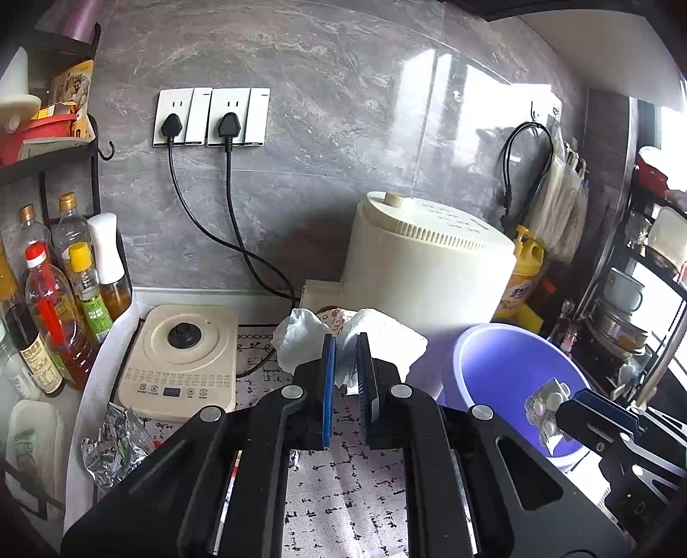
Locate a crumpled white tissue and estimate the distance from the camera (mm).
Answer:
(387, 339), 133 mm

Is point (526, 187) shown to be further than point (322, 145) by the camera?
Yes

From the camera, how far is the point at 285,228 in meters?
0.417

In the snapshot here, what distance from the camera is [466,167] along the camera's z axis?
443 millimetres

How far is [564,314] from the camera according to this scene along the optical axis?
1.607ft

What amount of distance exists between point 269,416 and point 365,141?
407 millimetres

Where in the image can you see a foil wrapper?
[116,447]

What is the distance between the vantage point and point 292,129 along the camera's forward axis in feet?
1.126

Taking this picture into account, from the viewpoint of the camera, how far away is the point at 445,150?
0.418m

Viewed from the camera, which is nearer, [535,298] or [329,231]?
[329,231]

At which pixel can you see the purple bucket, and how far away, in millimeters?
[507, 365], 279 millimeters

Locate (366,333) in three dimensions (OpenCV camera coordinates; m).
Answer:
(0.011, 0.027, 0.122)

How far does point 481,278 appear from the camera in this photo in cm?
25.0

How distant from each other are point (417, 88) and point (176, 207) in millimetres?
439

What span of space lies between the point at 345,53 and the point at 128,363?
1.833 ft

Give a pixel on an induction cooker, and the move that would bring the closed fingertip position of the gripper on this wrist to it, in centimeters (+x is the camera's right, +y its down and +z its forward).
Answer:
[180, 361], offset (-22.8, 8.6, 17.8)

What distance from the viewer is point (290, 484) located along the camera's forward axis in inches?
8.72

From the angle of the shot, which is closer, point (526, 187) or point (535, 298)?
point (526, 187)

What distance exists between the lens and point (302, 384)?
0.283 feet

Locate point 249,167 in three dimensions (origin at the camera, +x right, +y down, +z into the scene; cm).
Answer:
(-13.9, -16.1, 35.4)

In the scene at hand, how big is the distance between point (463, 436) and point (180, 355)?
0.378m
